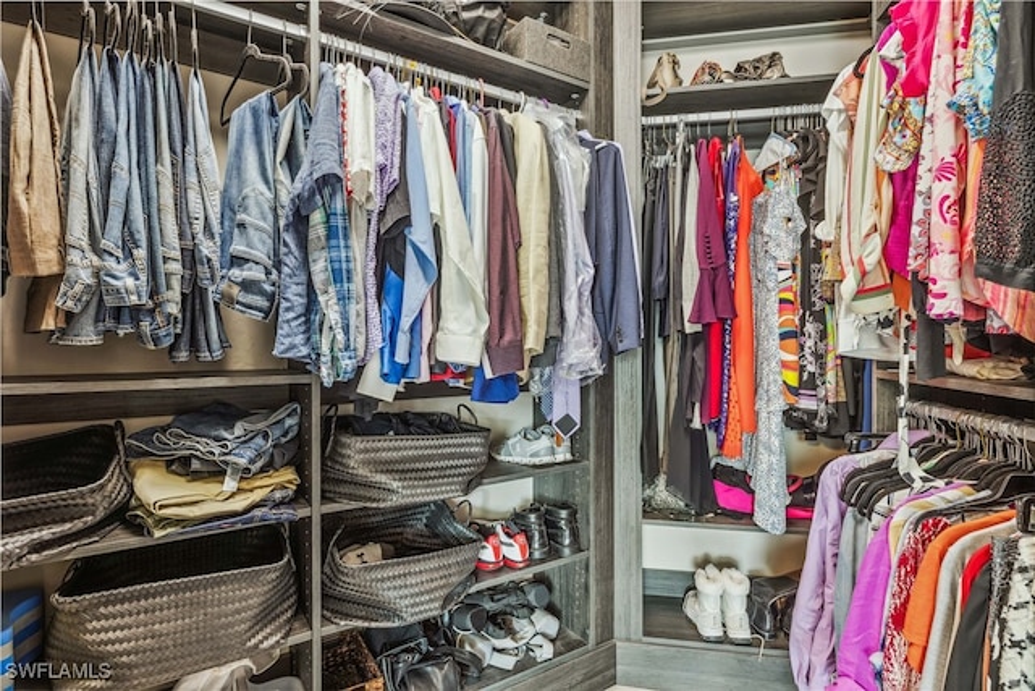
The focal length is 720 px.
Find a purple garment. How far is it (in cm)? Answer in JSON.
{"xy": [730, 267], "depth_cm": 227.3}
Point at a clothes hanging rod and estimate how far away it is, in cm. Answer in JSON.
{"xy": [434, 73], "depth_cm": 204.3}
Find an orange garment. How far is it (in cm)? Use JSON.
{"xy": [743, 324], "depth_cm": 223.9}
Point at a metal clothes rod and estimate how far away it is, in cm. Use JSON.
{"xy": [731, 115], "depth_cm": 238.5}
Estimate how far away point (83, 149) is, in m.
1.491
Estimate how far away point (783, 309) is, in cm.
221.9
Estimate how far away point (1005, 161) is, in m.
1.300
